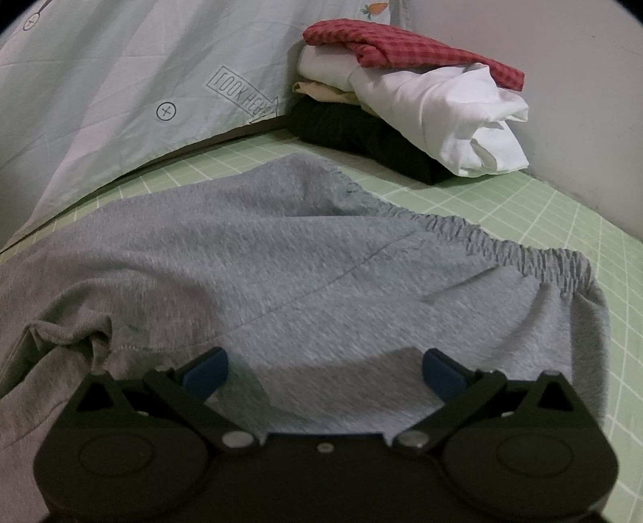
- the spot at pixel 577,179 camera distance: 14 in
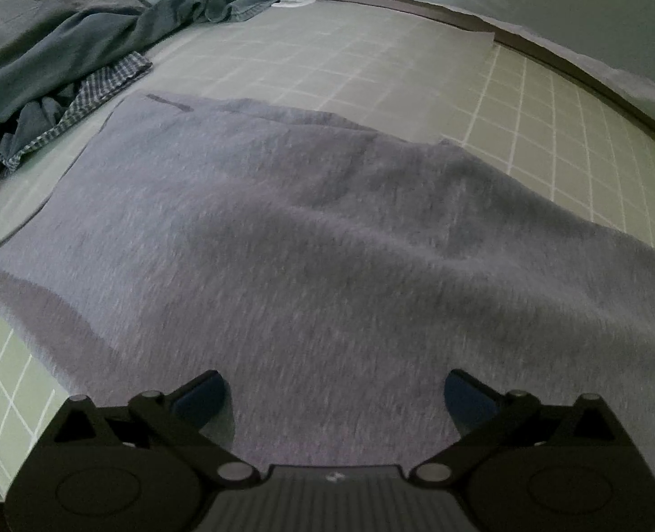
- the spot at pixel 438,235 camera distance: 7 in
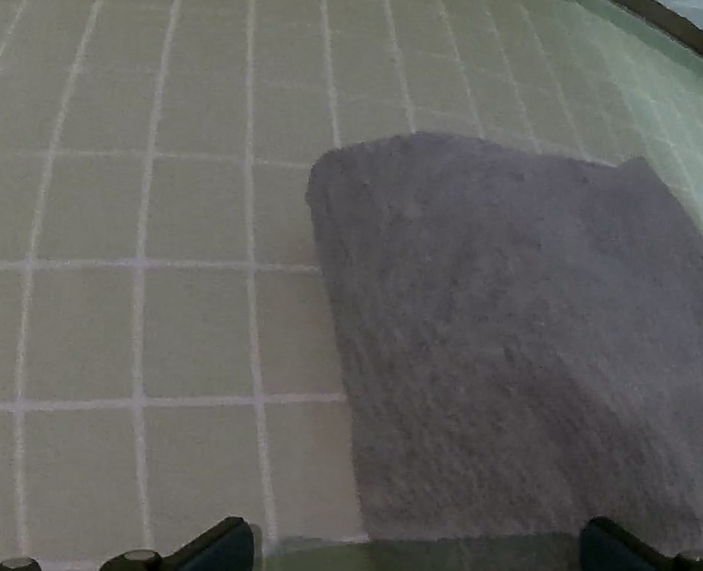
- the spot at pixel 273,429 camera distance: 6 in
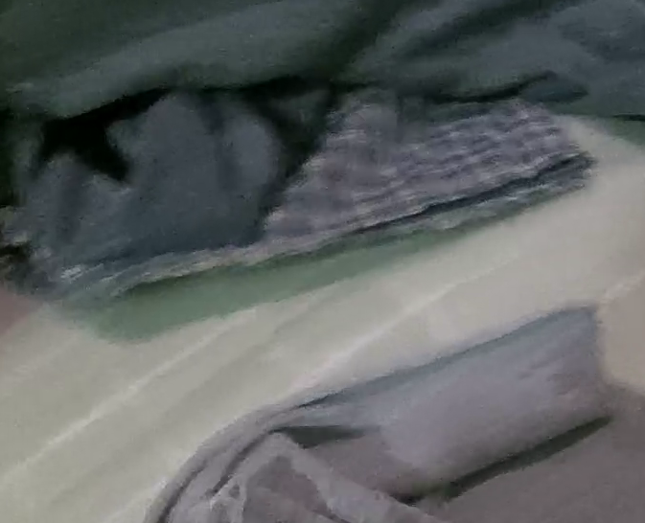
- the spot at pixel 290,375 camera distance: 9 in
